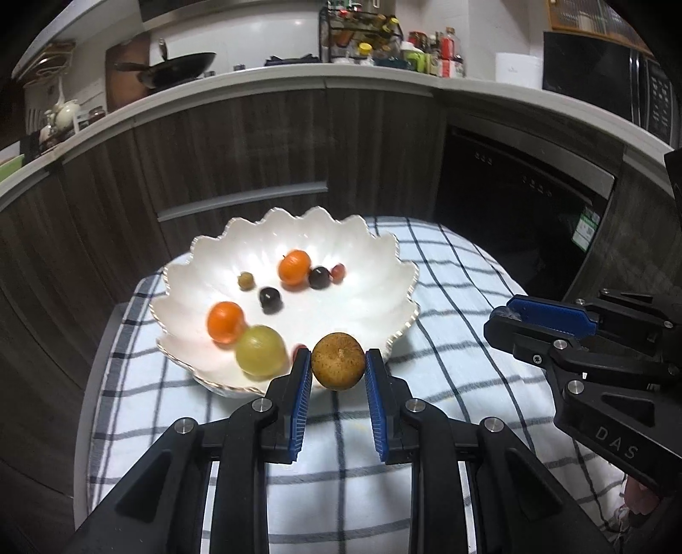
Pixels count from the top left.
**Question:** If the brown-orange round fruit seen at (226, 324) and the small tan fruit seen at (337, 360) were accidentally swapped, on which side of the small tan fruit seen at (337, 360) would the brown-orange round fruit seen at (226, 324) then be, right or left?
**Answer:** Right

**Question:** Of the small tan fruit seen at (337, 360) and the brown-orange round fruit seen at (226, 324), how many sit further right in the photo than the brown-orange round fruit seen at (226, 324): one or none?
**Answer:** One

